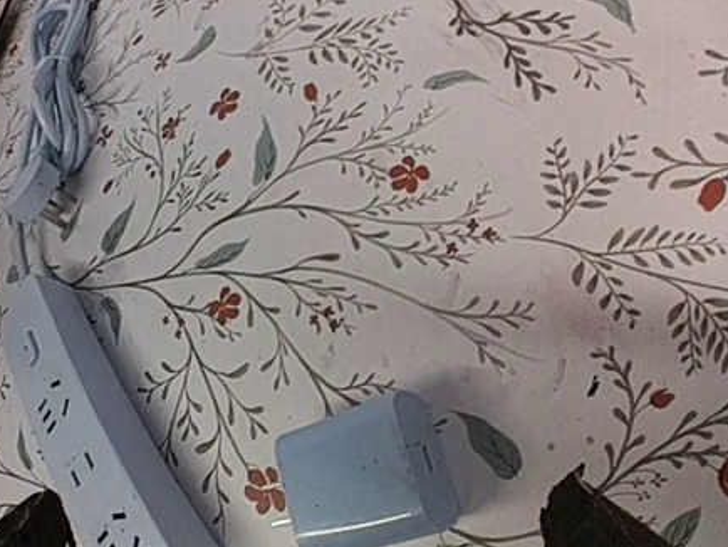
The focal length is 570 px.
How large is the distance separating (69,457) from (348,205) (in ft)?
0.503

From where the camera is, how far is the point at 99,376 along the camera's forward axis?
0.738ft

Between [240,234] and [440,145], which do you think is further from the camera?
[240,234]

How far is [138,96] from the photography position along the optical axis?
0.286 meters

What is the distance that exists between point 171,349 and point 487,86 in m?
0.162

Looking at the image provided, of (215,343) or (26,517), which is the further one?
(215,343)

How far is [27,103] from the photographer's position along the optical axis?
0.359 metres

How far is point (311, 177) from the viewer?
0.710 feet

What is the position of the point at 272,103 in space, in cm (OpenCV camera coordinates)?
(-3.9, -7.3, 23.5)

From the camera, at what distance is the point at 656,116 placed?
0.524 feet

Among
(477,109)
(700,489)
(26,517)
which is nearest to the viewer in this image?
(26,517)

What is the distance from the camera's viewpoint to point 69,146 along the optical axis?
282mm

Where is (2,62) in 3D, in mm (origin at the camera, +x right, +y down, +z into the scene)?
(-319, -186, 413)

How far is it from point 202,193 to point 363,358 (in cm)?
10.9

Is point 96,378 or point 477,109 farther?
point 96,378

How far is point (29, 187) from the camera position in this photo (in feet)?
0.842

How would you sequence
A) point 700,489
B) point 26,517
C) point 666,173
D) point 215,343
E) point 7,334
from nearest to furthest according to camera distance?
point 26,517
point 700,489
point 666,173
point 215,343
point 7,334

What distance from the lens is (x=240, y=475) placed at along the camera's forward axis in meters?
0.200

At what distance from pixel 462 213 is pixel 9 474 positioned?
0.281m

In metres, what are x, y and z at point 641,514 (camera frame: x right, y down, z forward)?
(0.078, 0.067, 0.138)

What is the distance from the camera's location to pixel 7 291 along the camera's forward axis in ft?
1.014

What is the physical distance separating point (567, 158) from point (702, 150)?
44mm

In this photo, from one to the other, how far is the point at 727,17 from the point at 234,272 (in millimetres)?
206
